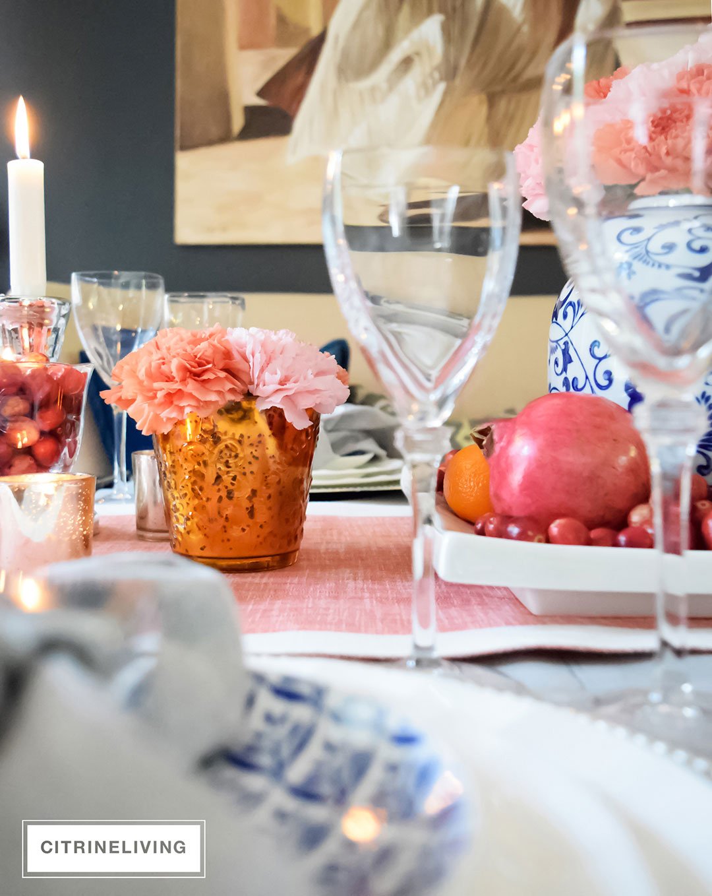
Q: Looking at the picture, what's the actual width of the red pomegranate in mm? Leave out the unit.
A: 79
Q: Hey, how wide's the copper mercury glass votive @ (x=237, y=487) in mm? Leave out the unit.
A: 89
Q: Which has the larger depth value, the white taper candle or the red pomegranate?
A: white taper candle
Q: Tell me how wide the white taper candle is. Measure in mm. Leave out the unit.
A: 23
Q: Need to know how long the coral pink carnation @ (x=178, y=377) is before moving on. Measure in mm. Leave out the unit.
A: 75
